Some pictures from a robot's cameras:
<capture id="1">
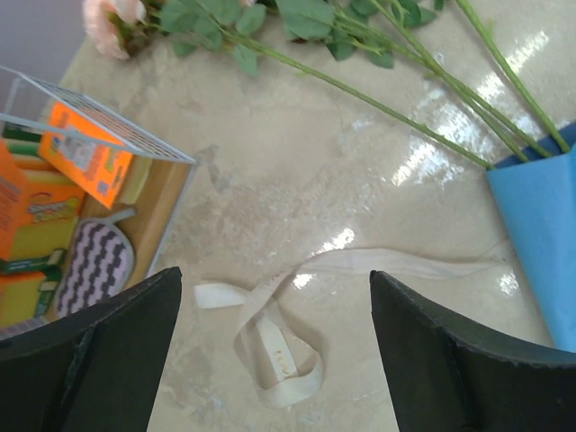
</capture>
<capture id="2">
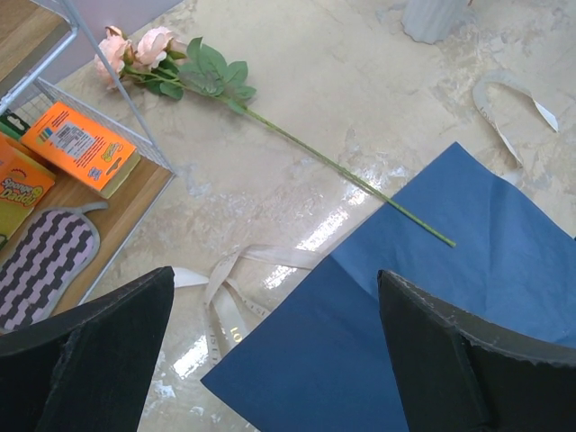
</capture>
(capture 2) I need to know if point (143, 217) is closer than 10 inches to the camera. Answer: no
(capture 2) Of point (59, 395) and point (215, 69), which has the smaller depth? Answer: point (59, 395)
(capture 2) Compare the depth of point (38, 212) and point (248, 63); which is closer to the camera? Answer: point (38, 212)
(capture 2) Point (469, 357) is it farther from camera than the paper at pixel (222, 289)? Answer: no
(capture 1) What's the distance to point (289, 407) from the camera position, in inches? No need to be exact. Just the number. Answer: 14
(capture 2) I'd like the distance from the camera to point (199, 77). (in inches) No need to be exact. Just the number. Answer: 19
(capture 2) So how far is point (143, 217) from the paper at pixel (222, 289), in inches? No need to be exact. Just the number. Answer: 6
